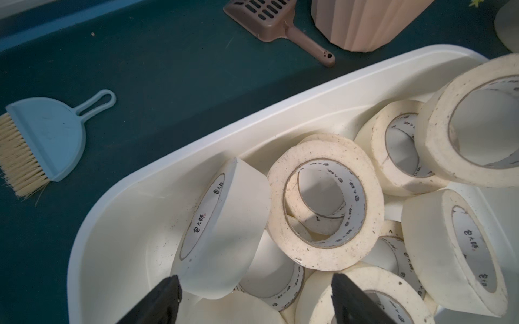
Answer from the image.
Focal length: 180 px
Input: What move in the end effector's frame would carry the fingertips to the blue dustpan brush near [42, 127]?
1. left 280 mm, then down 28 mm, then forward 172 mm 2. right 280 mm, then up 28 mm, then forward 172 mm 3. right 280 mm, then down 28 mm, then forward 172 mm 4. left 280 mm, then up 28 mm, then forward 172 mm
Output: 4
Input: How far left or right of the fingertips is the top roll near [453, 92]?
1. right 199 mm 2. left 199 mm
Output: 1
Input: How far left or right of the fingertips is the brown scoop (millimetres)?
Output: Right 13 mm.
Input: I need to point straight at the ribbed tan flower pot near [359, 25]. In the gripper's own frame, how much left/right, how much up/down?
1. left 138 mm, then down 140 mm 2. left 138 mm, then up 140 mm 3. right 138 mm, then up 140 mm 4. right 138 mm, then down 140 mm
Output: 3
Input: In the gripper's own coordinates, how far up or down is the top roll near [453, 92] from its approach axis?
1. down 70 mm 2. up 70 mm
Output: 2
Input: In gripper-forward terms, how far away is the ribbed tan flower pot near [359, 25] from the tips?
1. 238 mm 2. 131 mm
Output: 1
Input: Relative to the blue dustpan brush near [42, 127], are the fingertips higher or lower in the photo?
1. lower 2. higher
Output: 1
